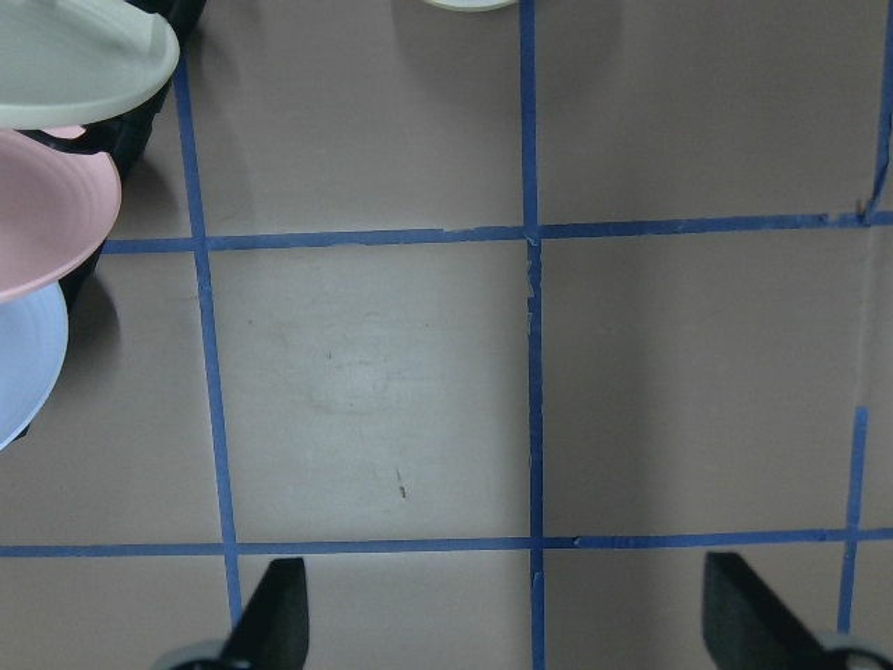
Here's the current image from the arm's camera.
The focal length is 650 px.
20 inches forward along the gripper axis — would that still leave it short of the plate at (x=32, y=320)? no
Is the plate at (x=32, y=320) leftward or rightward of the gripper? left
Which way, up or down in its own camera frame, should the end effector shift to point directly at the plate at (x=32, y=320)? up
